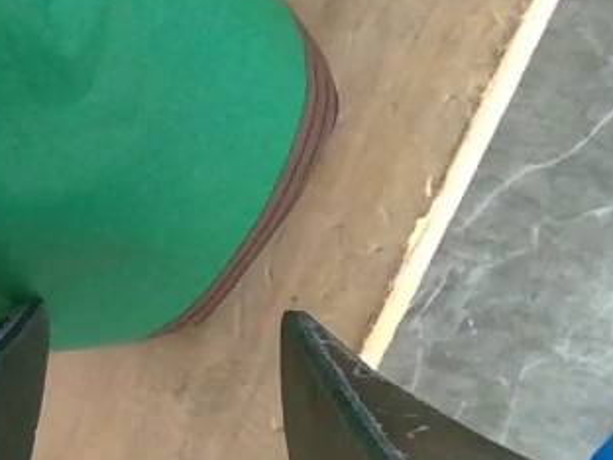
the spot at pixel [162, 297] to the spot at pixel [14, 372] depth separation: 4.0 cm
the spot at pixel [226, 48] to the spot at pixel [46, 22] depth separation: 3.4 cm
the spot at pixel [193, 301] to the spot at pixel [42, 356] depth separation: 3.2 cm
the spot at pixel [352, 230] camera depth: 17.8 cm
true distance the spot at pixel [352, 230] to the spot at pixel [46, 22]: 9.1 cm
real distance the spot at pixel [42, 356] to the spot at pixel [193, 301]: 4.1 cm
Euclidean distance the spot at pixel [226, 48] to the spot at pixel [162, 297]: 5.4 cm
